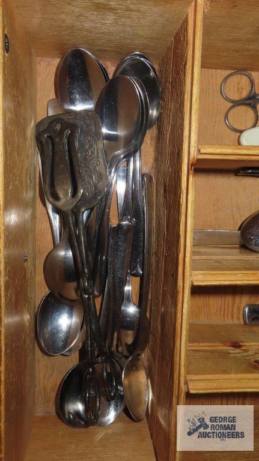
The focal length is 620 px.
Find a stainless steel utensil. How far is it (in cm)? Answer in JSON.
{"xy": [135, 362], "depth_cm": 50.8}
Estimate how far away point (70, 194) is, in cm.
46.3
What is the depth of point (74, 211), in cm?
45.8
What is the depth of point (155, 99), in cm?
48.6
